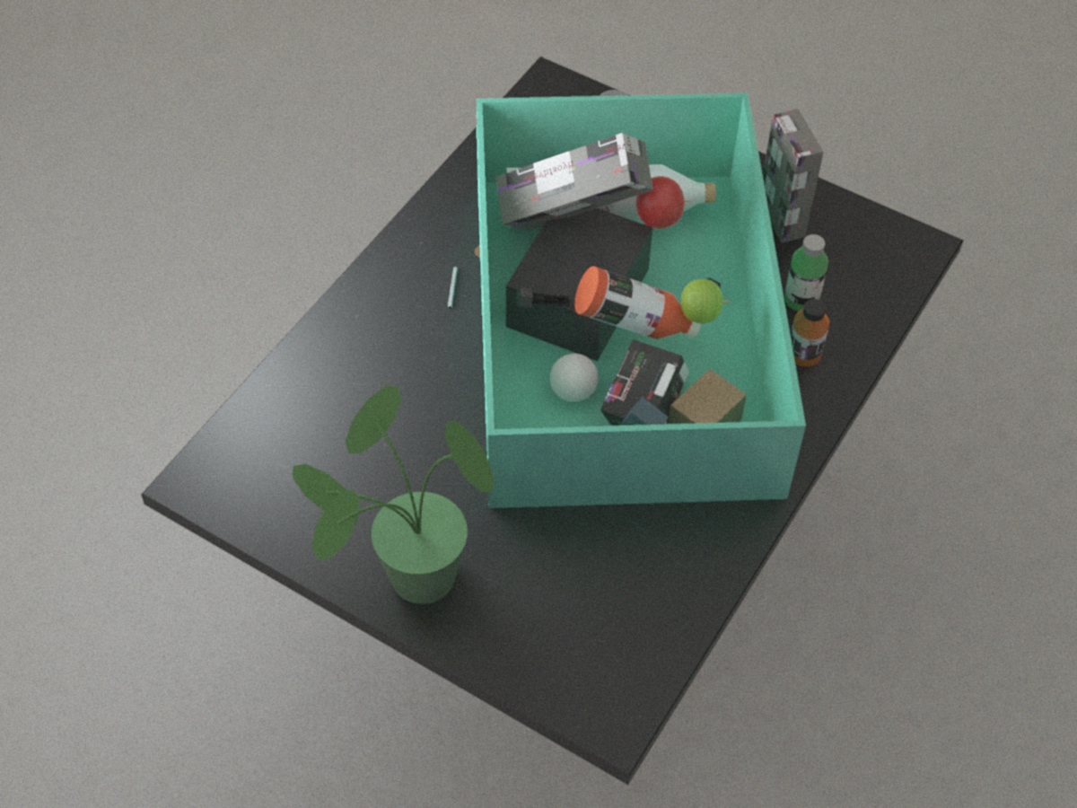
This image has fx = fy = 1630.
Find the distance between the spot at pixel (810,47) and the camera. In meters, please. Answer in JSON.
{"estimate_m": 3.69}

Find the distance between the bottle seen at (809,333) and the camera. In meters, please. Answer in JSON.
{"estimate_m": 2.27}

Find the distance between the spot at pixel (19,13) and the camera. In meters, please. Answer in JSON.
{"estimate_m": 3.72}

Find the distance between the box seen at (564,273) and the camera. In meters, please. Answer in JSON.
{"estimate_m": 2.29}

Find the distance between the spot at pixel (211,101) and the camera. In meters, please. Answer in JSON.
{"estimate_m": 3.56}

Find the distance between the spot at pixel (576,747) and the camera. In meters, please. Answer in JSON.
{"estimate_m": 1.98}

What's the camera depth reading for the spot at pixel (929,665)? In meters, please. Answer in JSON.
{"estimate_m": 2.78}

